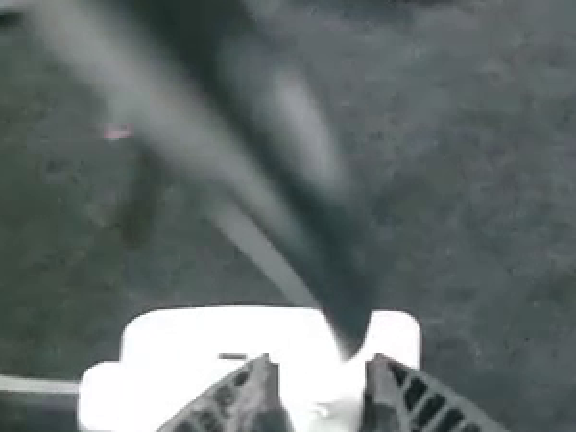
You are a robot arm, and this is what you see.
range to the point at (x=561, y=352)	16.6 centimetres
sensor-to-point at (x=68, y=329) distance	17.1 centimetres
measured distance the point at (x=45, y=340) to the point at (x=87, y=331)	0.8 centimetres
distance camera to the point at (x=156, y=233)	17.7 centimetres
the point at (x=45, y=340) depth from viewpoint	17.0 centimetres
the point at (x=561, y=352) ↔ the point at (x=187, y=260) distance	7.6 centimetres
